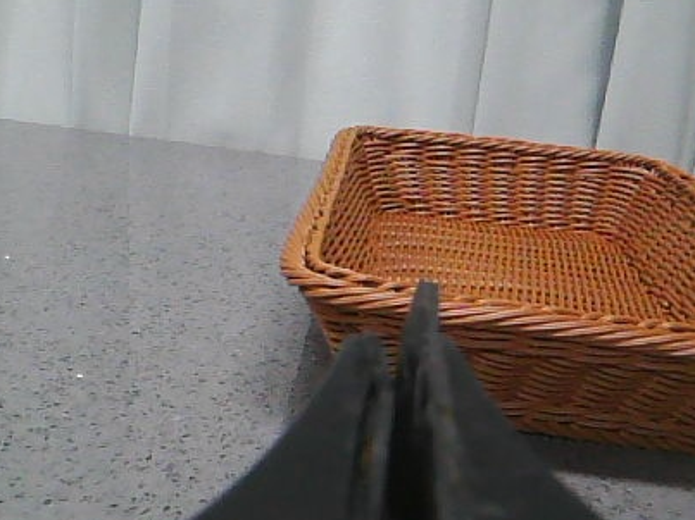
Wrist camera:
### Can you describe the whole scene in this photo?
An empty, orange-brown woven basket sits on a speckled grey surface, with a pale, pleated backdrop behind it. Dark, blurry gripper fingers reach in from the bottom of the view.

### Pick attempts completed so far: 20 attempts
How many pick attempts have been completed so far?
20 attempts

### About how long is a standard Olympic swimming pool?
50 metres

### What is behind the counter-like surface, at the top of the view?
A pale, curtain-like backdrop

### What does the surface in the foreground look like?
It is a flat grey surface with dark and light speckles.

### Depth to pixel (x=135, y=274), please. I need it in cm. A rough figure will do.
47 centimetres

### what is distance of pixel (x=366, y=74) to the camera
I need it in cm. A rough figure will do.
76 centimetres

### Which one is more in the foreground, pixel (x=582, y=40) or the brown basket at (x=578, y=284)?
the brown basket at (x=578, y=284)

